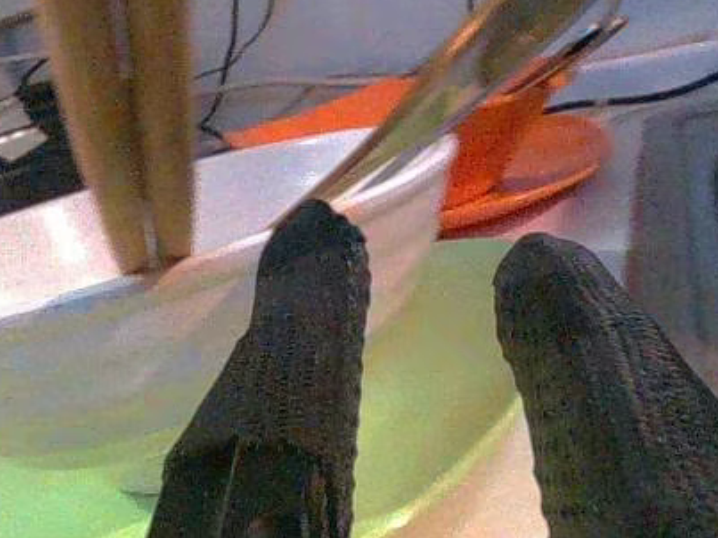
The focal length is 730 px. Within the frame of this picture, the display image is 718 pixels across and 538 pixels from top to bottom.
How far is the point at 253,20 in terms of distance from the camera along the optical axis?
614mm

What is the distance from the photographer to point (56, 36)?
72 mm

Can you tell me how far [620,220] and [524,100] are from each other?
74mm

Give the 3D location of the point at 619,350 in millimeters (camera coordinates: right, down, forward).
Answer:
(26, 8, 72)

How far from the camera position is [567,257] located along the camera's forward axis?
8.8cm

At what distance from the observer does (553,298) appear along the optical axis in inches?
3.27

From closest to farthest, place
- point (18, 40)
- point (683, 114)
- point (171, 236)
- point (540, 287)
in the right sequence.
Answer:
point (540, 287), point (171, 236), point (683, 114), point (18, 40)

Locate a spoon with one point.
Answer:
(515, 24)

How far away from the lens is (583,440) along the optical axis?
69 millimetres

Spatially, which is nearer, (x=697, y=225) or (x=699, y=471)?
(x=699, y=471)

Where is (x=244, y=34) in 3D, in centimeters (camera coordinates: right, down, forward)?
(-10.2, -20.9, 62.3)

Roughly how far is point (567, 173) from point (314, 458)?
34.2 cm

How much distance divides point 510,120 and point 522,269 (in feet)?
0.871

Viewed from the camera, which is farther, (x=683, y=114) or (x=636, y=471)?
(x=683, y=114)

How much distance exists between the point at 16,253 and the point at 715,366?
0.683 ft

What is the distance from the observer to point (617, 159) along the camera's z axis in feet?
1.328

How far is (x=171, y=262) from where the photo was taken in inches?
4.53

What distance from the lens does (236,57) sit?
0.636m
